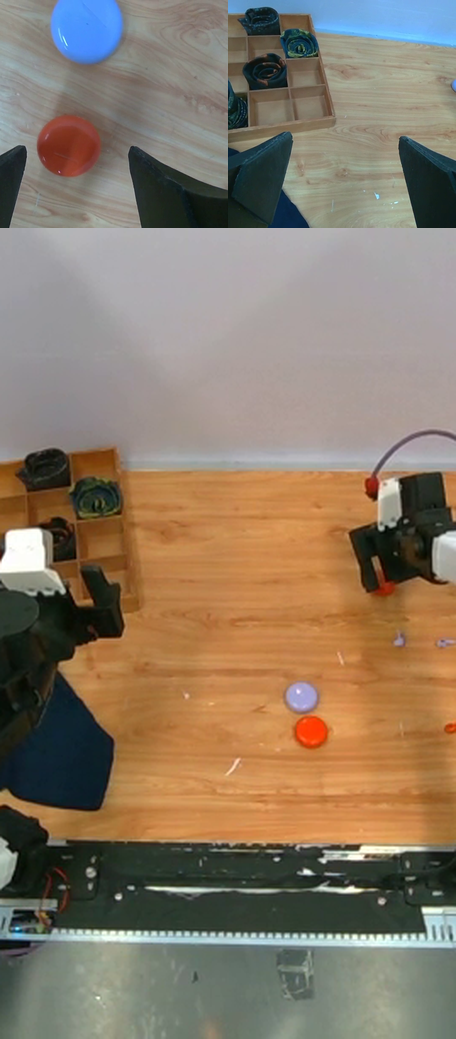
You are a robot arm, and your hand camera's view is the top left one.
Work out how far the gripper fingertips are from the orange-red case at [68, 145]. approximately 0.8 cm
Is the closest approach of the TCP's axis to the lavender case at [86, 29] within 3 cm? no
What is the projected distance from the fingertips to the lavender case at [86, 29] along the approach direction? approximately 5.4 cm
